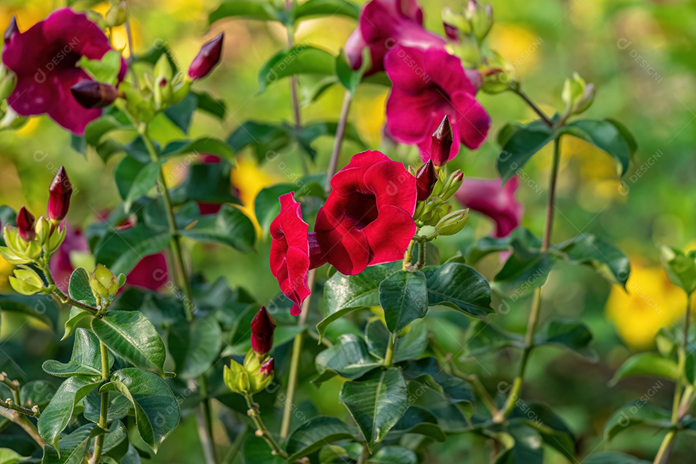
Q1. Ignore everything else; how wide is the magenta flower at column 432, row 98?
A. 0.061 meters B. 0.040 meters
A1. A. 0.061 meters

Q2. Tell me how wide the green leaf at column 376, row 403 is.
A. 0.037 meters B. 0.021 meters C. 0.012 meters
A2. A. 0.037 meters

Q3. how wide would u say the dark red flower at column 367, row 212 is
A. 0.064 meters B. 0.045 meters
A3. A. 0.064 meters

